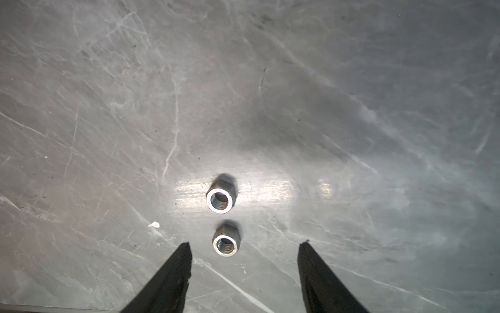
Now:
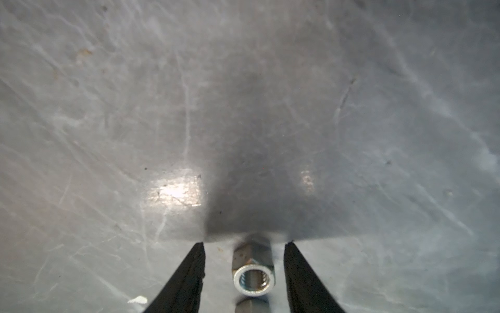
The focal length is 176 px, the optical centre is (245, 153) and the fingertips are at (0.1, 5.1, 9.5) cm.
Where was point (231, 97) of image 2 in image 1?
[198, 85]
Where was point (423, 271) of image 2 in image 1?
[347, 205]
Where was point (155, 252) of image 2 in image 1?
[163, 187]
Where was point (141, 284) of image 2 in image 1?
[155, 212]
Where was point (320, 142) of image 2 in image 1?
[253, 109]
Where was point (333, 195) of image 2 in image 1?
[267, 144]
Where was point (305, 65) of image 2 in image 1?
[236, 63]
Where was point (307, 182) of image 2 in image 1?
[249, 136]
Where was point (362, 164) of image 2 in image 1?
[282, 121]
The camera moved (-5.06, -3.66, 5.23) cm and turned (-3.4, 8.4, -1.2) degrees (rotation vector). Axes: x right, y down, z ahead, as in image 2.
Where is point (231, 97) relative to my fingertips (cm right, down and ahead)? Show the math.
Match in image 1: (198, 85)
Lens distortion: small
Corrected for the turn = (198, 85) rotated by (3.4, -8.4, 1.2) degrees = (169, 67)
Shift in x = 169 - 231 = -62 px
Pixels from centre = 169 - 245 = -76 px
Depth = (focal length * move right - pixels from centre * move ahead) / shift = (176 * (-5.06) - (-76) * 5.23) / (-62) = (-890.56 - (-397.48)) / (-62) = -493.08 / (-62) = 8.0 cm
Right of the camera ≈ -0.6 cm
Down from the camera ≈ -2.3 cm
From the fingertips = (right, down, depth) - fingertips = (-0.6, -2.3, 8.0) - (0.1, 5.1, 9.5) = (-0.7, -7.4, -1.5) cm
Would the fingertips close on that exact spot? no
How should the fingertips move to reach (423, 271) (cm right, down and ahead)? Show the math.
Match in image 1: (347, 205)
Lens distortion: small
Corrected for the turn = (347, 205) rotated by (3.4, -8.4, 1.2) degrees = (313, 192)
Shift in x = 313 - 423 = -110 px
Pixels from centre = 313 - 245 = 68 px
Depth = (focal length * move right - pixels from centre * move ahead) / shift = (176 * (-5.06) - 68 * 5.23) / (-110) = (-890.56 - 355.64) / (-110) = -1246.2 / (-110) = 11.3 cm
Right of the camera ≈ 11.6 cm
Down from the camera ≈ 7.1 cm
From the fingertips = (right, down, depth) - fingertips = (11.6, 7.1, 11.3) - (0.1, 5.1, 9.5) = (11.5, 2.0, 1.8) cm
Would the fingertips close on that exact spot? no
